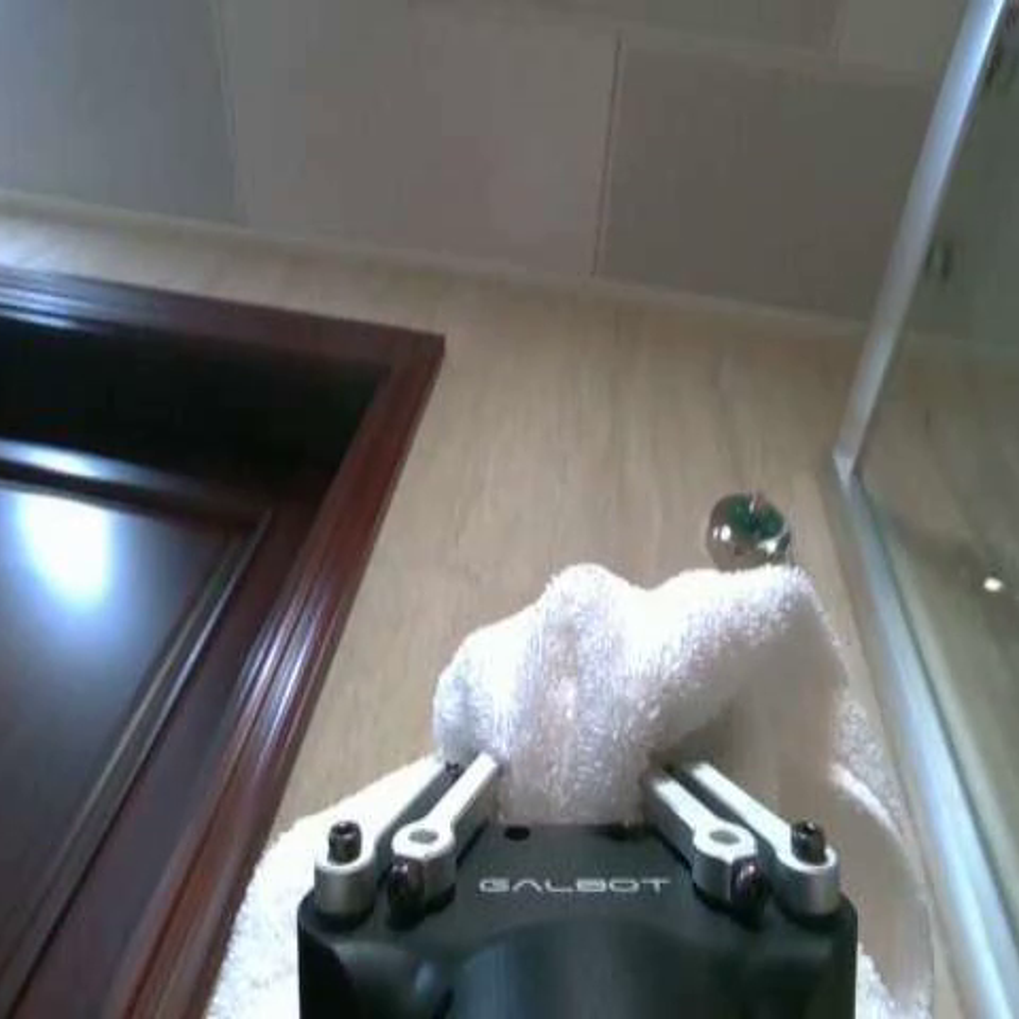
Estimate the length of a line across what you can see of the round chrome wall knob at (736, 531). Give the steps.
True size ≈ 8.9 cm
Opposite edges: (707, 531), (788, 531)
Apparent size = 788 - 707 = 81 px
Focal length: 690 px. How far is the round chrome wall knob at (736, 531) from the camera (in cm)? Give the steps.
Distance = focal length × true size / apparent size = 690 × 8.9 / 81 = 75.8 cm
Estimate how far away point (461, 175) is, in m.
1.096
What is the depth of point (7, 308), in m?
0.955
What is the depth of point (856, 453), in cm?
87.1
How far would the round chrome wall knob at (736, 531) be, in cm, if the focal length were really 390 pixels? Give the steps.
Distance = focal length × true size / apparent size = 390 × 8.9 / 81 = 42.9 cm
